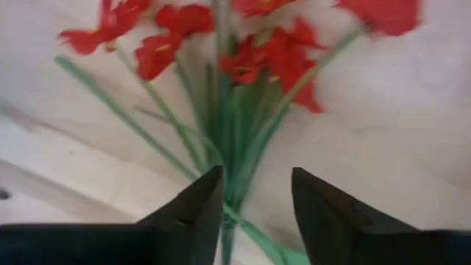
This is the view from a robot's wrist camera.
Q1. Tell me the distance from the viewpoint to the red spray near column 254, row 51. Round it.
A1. 14 centimetres

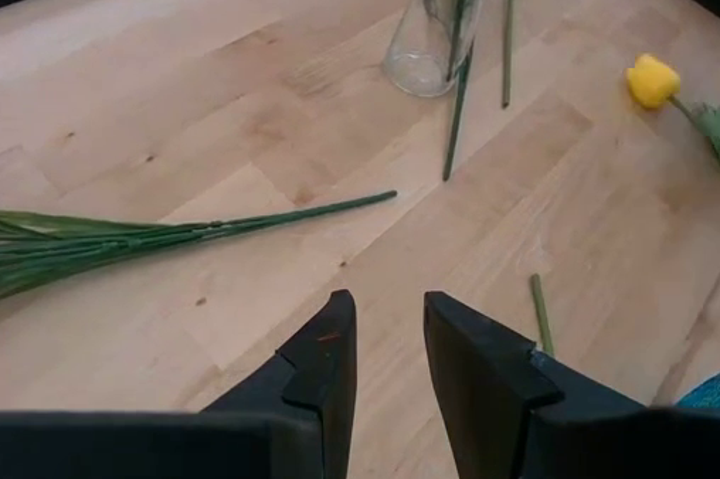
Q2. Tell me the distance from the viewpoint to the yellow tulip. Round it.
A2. 40 centimetres

